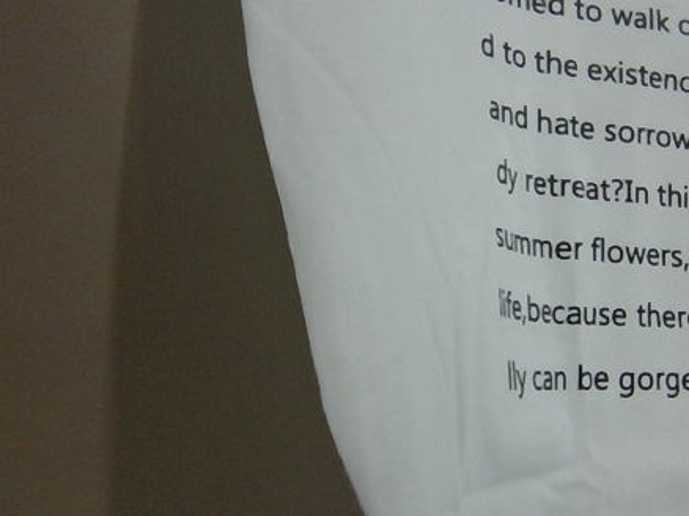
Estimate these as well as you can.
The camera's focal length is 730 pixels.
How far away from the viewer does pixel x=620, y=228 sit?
About 23.2 cm.
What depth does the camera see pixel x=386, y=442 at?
About 19.1 cm.
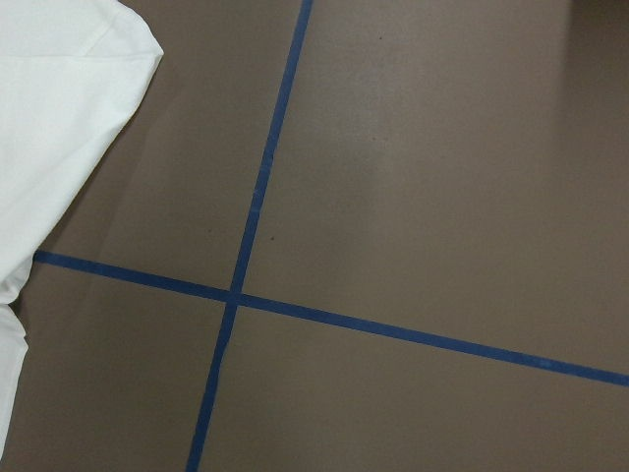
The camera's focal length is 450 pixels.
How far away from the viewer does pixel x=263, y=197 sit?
About 40.0 cm.
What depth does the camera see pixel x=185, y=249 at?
About 38.8 cm.
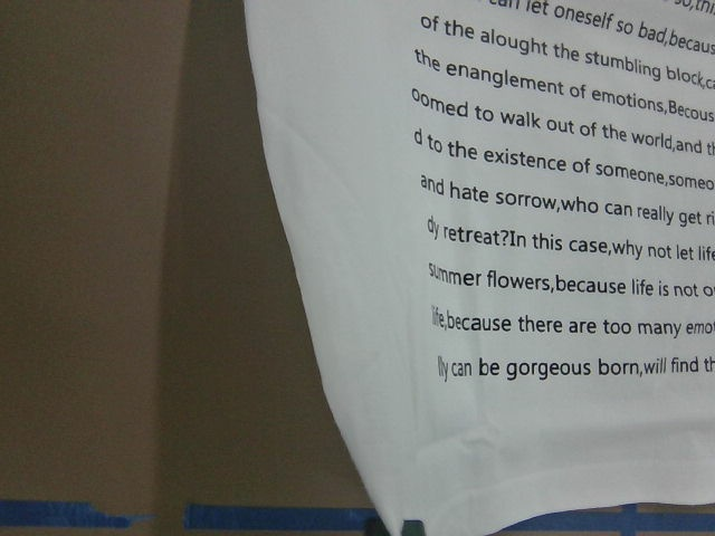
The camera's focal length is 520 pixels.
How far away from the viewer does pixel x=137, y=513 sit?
About 21.6 cm.
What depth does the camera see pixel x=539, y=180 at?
About 25.2 cm.
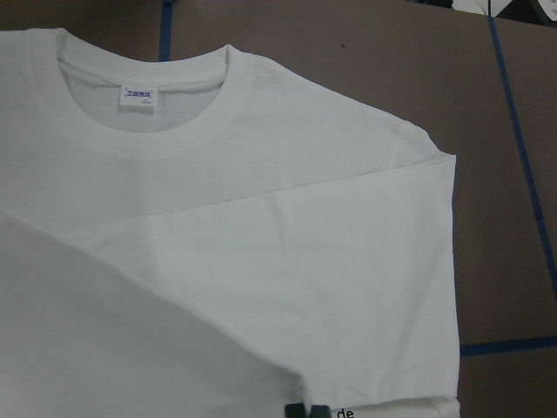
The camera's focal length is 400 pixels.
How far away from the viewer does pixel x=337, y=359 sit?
About 33.1 cm.
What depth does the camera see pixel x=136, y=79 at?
About 36.3 cm.
